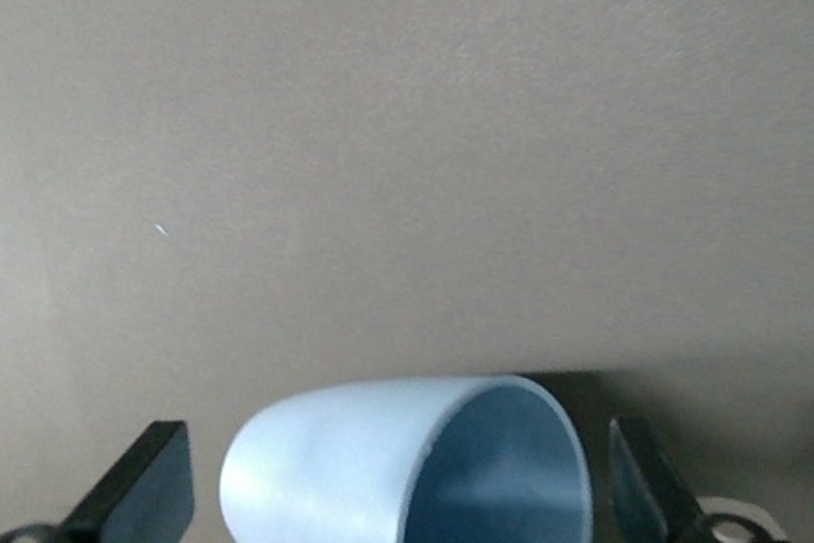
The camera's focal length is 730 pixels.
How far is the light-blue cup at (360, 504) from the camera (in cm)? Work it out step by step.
True size ≈ 11.5 cm
Edges: (221, 504), (590, 504)
Apparent size = 590 - 221 = 369 px
Depth = focal length * true size / apparent size = 730 * 11.5 / 369 = 22.8 cm
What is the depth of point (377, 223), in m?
0.26
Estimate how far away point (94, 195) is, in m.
0.39
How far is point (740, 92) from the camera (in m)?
0.18
